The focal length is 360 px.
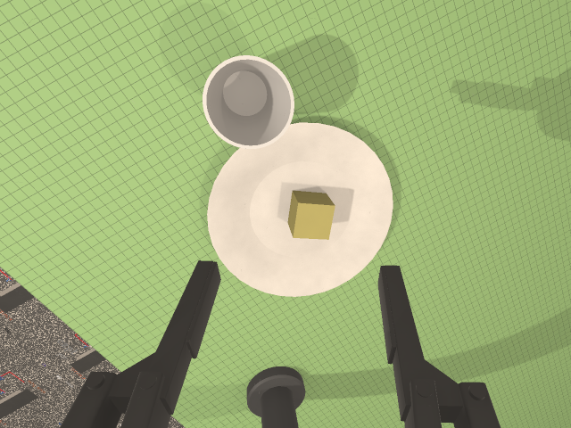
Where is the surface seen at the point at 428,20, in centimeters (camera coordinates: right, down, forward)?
(16.2, -22.0, 39.8)

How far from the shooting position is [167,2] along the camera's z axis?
1.196 feet

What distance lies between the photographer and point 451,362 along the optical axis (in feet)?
2.032

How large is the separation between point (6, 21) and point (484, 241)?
0.620m

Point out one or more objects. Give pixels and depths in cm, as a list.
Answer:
- plate (265, 208): 45.6 cm
- block (310, 215): 41.9 cm
- cup (248, 102): 40.5 cm

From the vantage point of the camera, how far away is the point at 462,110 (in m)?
0.444

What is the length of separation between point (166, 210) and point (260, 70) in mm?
200

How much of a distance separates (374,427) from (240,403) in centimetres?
26.1

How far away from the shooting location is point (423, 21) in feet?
1.306

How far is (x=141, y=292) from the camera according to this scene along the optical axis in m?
0.482

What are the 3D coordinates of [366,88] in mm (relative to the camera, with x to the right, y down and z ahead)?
(95, -147, 419)

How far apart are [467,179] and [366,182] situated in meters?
0.155

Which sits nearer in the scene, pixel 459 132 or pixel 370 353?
pixel 459 132

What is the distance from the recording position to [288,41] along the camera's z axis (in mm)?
390

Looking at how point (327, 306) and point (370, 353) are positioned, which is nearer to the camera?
point (327, 306)

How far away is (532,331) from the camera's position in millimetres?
621

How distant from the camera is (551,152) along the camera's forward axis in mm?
485
